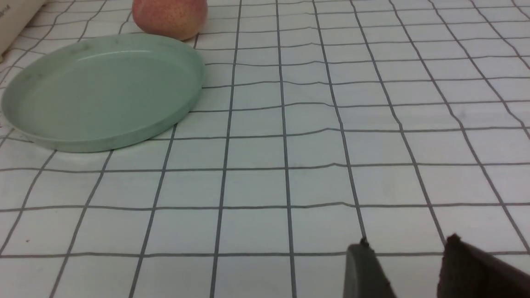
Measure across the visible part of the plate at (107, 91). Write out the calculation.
Actual span ≈ 18.2 cm
Edge pixels: (2, 110), (204, 76)
Apparent span = sqrt((204 - 2)^2 + (110 - 76)^2) = 205 px
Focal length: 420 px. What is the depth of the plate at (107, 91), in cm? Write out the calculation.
Distance from the camera = focal length * actual span / apparent span = 420 * 18.2 / 205 = 37.3 cm
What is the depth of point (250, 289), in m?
0.25
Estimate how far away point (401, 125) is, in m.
0.34
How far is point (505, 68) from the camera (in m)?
0.39
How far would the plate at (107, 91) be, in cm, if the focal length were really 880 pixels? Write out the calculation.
Distance from the camera = focal length * actual span / apparent span = 880 * 18.2 / 205 = 78.1 cm
